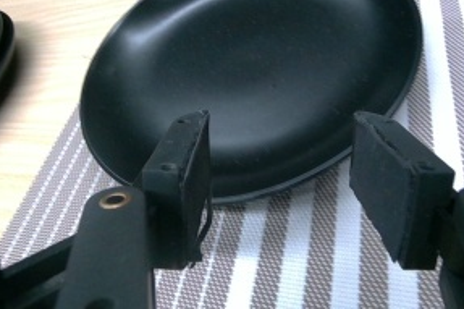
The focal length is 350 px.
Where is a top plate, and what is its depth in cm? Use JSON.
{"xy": [272, 39], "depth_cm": 24.8}
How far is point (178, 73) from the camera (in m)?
0.250
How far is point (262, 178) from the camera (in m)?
0.175
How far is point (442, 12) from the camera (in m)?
0.228
